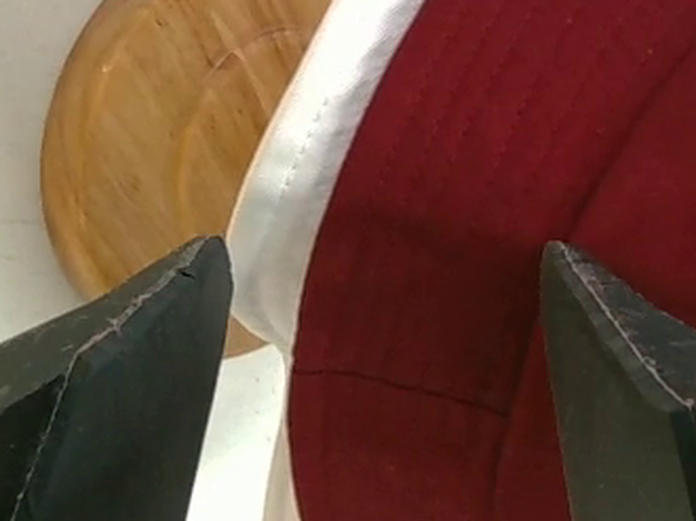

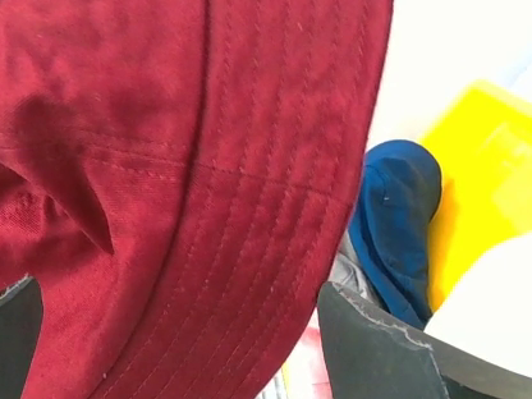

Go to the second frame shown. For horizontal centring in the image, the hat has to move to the right.
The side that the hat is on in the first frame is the right.
